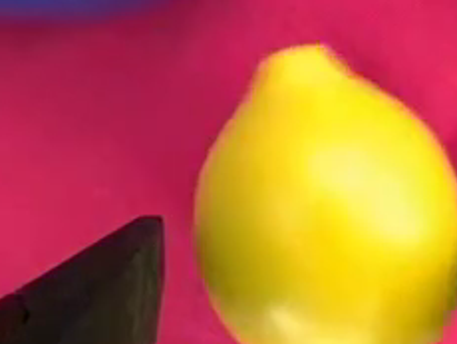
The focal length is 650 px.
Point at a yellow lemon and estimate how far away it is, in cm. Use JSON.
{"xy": [328, 197], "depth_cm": 8.0}
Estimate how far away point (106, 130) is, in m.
0.125
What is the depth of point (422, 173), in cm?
8.4
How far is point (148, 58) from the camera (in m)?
0.124
